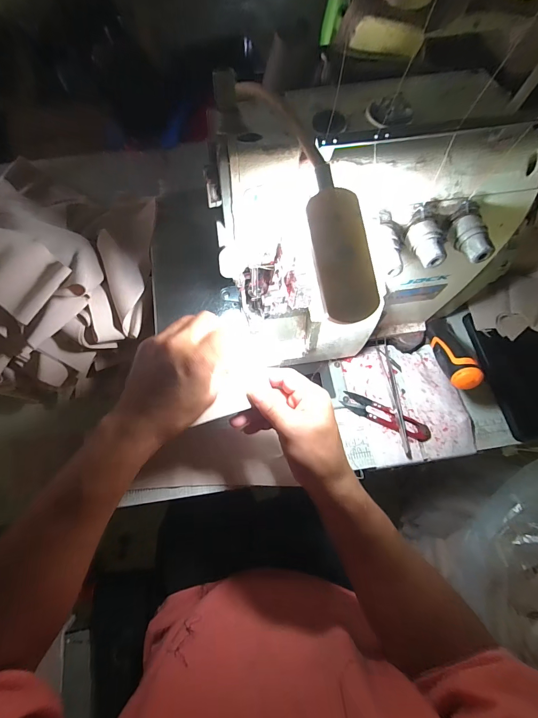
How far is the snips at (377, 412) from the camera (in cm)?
38.6
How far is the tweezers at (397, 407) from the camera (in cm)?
38.4
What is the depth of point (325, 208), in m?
0.19
